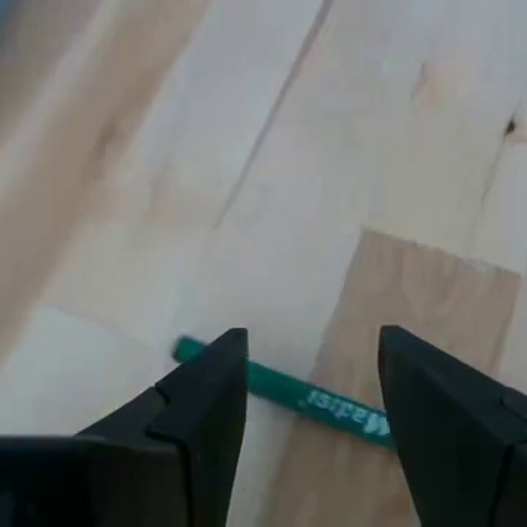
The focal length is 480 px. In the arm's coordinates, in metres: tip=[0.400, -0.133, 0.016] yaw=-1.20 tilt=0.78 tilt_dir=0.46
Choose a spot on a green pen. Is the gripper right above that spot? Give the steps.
Green pen: pixel (284, 394)
Going straight down, the gripper lands at: (317, 373)
Offset right in the image ≈ -0.009 m
Offset up in the image ≈ -0.006 m
Image right, in the arm's axes = (cos(yaw), sin(yaw)) = (cos(-1.20), sin(-1.20)) = (0.362, -0.932)
Image up, in the arm's axes = (-sin(yaw), cos(yaw)) = (0.932, 0.362)
Move = offset right · image right + offset up · image up = -0.009 · (0.362, -0.932) + (-0.006) · (0.932, 0.362) = (-0.009, 0.006) m
Target = tip + move = (0.400, -0.133) + (-0.009, 0.006) = (0.391, -0.127) m
Distance to move = √((-0.009)² + 0.006²) = 0.011 m
Lined up (within 0.02 m)? 0.011 < 0.02, so yes
